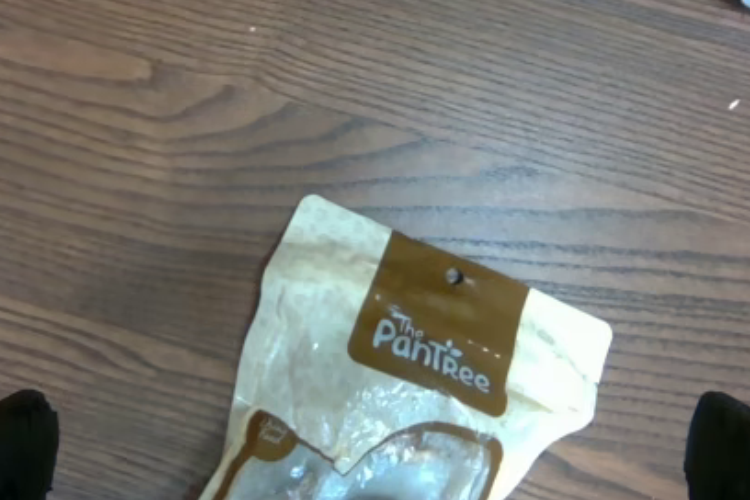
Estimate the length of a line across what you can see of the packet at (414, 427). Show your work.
Real size ≈ 13.9 cm
Edge pixels: (240, 368), (529, 466)
Size in the image = √((529 - 240)² + (466 - 368)²) = 305 px
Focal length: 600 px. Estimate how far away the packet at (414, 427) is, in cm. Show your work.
Depth = focal length × real size / size in the image = 600 × 13.9 / 305 = 27.3 cm
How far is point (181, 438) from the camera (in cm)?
27.3
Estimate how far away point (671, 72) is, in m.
0.292
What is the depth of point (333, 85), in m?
0.286
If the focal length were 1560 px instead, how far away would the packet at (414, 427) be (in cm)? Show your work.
Depth = focal length × real size / size in the image = 1560 × 13.9 / 305 = 71.1 cm
